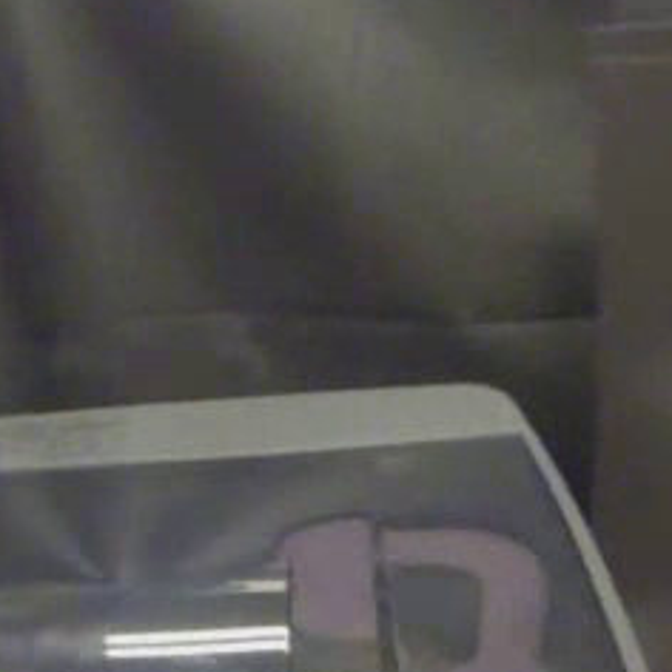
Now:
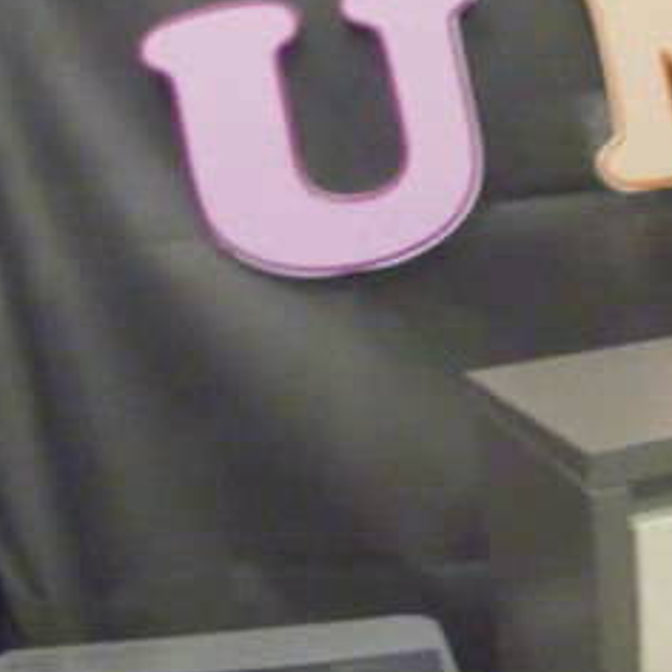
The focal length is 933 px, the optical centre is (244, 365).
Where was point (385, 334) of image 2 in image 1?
[429, 20]
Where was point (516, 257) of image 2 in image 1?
out of view
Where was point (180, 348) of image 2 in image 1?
[153, 34]
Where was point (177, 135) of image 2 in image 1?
out of view
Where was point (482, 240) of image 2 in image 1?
out of view
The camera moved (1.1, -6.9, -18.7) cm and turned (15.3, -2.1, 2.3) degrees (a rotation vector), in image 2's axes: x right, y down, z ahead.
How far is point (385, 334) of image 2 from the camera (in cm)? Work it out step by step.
Same point in image 1: (429, 20)
Lens distortion: too large to triangulate
Estimated depth ≈ 79.5 cm
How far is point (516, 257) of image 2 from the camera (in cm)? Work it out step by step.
Same point in image 1: out of view, so can't triangulate
Estimated depth ≈ 76.1 cm
